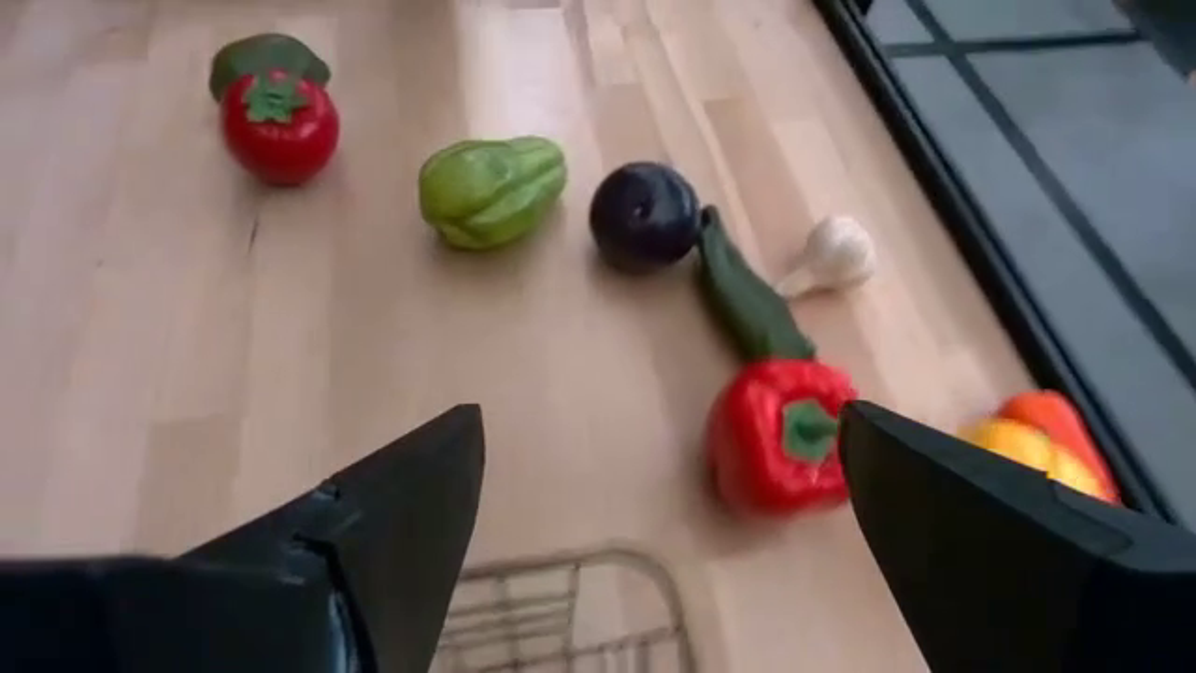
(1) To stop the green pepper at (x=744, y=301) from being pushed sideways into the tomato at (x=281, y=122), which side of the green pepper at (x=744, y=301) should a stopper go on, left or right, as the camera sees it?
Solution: left
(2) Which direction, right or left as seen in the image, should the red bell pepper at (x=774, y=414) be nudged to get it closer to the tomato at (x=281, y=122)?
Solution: left
